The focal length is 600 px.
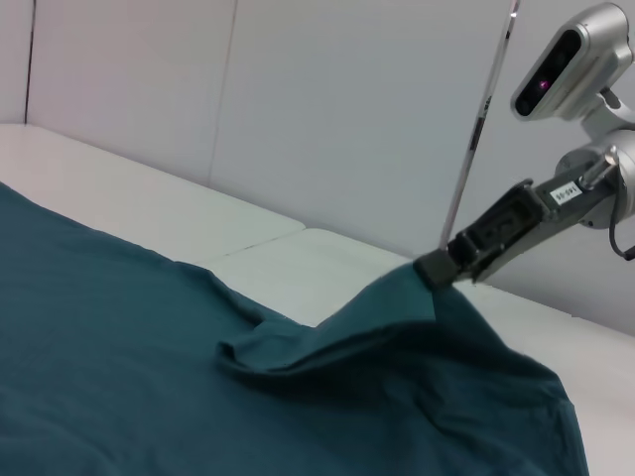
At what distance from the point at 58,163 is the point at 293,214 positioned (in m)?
0.343

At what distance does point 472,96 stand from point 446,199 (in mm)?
131

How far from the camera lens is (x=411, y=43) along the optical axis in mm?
759

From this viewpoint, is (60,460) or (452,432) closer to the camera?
(60,460)

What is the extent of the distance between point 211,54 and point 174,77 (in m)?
0.076

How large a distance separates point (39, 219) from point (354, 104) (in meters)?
0.415

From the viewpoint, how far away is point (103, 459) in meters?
0.321

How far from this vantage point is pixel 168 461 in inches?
13.06

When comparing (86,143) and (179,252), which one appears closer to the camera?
(179,252)

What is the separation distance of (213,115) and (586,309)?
0.576 metres

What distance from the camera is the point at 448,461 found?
38.5 cm

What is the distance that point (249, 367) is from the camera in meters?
0.437

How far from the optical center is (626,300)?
0.719 metres

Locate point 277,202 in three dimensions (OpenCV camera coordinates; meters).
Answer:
(-0.050, -0.058, 0.890)

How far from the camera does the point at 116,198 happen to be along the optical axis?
774 millimetres

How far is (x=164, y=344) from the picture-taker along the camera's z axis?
17.72 inches

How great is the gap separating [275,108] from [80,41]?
36.7 cm

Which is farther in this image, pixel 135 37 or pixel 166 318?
pixel 135 37

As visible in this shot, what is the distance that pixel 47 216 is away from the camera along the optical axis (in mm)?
646

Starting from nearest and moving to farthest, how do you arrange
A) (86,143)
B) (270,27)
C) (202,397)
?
(202,397), (270,27), (86,143)

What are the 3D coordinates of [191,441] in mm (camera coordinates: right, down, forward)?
(-69, 116, 352)

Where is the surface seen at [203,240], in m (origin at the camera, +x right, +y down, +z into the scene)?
(-0.124, -0.002, 0.699)

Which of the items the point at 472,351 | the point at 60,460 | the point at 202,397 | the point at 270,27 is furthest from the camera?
the point at 270,27
